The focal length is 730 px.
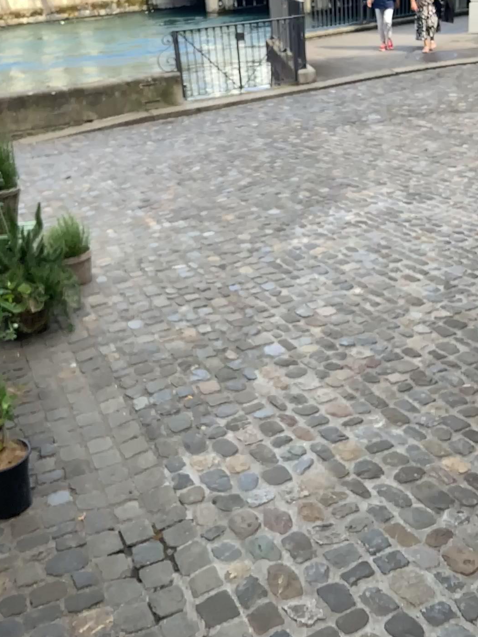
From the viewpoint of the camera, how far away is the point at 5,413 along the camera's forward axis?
95.6 inches

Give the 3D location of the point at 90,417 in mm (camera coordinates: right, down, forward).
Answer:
(-594, 395, 3000)

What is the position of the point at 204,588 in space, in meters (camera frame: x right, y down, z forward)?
(-0.09, 0.74, 2.07)

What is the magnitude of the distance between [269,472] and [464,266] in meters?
2.02

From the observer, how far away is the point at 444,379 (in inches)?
115

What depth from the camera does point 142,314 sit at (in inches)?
153

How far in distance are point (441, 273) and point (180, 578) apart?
240 centimetres

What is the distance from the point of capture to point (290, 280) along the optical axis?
409 centimetres

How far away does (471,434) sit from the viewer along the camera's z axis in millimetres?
2567

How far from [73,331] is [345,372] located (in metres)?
1.52

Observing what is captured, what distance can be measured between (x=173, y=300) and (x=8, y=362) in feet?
3.08

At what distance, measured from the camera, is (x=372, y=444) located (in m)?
2.57

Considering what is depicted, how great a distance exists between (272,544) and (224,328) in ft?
5.11

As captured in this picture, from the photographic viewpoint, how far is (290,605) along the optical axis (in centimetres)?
196

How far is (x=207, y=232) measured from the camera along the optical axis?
4936mm

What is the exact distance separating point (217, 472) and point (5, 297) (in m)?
0.92

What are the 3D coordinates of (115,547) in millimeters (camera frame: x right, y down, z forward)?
(-372, 686, 2265)

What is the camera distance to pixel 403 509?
88.5 inches
